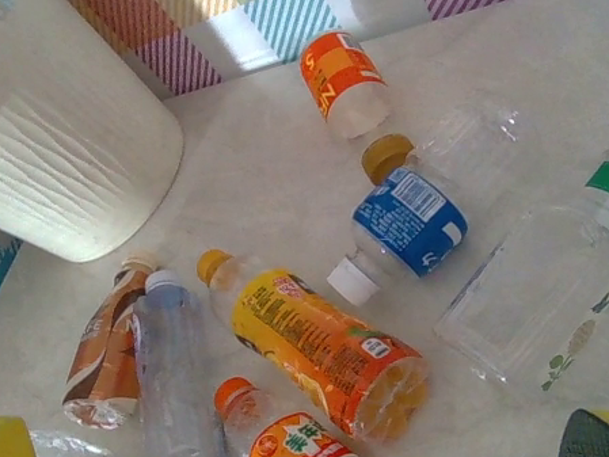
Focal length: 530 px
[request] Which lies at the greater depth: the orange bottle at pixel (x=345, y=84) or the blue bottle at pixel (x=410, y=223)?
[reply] The orange bottle, I'd say.
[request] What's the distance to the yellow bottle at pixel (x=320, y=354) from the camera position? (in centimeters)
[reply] It's about 30.8 cm away.
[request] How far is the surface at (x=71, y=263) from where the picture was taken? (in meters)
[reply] I'd say 0.623 m.
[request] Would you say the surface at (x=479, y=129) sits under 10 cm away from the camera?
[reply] nope
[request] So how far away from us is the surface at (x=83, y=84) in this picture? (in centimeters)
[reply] That's 49.2 cm.
